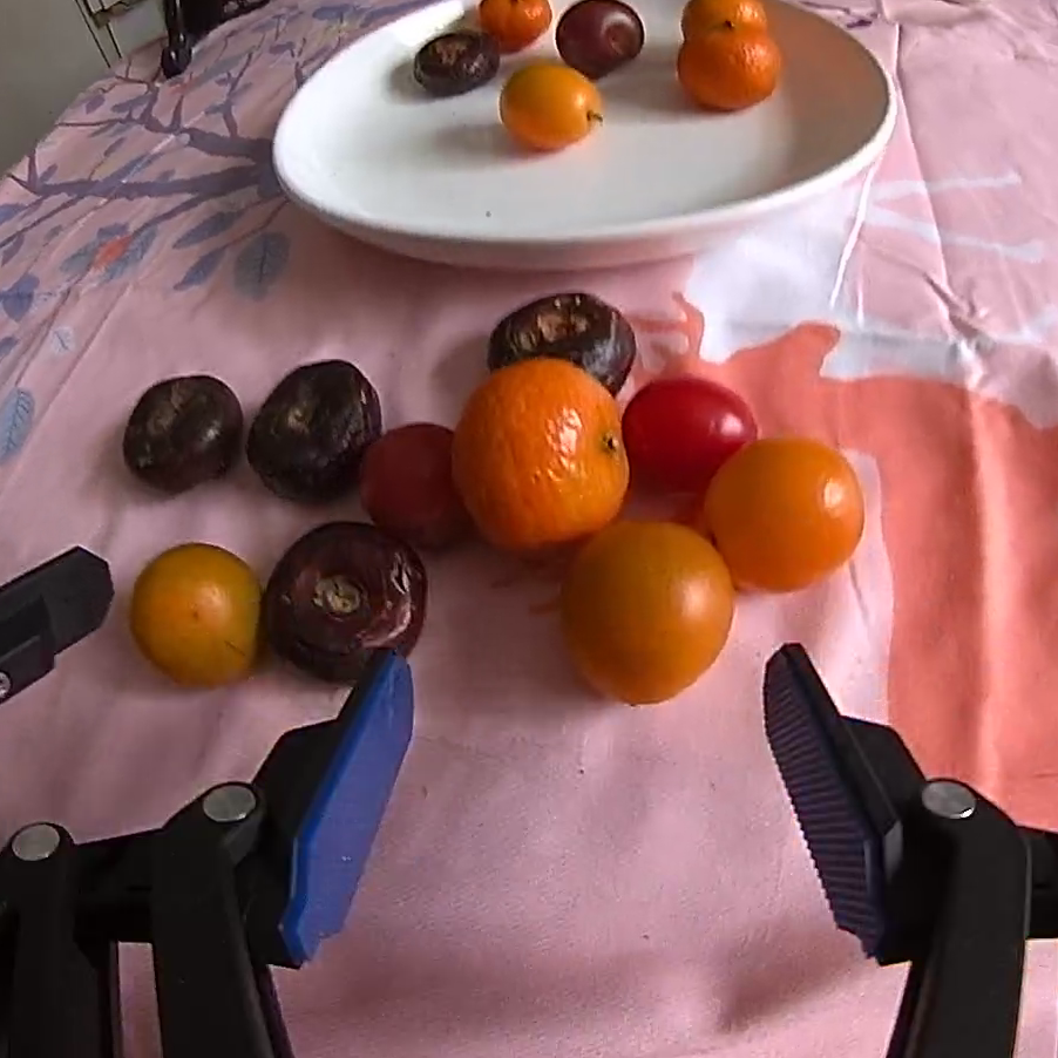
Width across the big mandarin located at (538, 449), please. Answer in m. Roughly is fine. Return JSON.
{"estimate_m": 0.04}
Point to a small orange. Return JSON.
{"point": [196, 611]}
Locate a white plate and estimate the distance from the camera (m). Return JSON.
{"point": [393, 170], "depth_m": 0.27}
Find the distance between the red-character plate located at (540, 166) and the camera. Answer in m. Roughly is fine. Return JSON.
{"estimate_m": null}
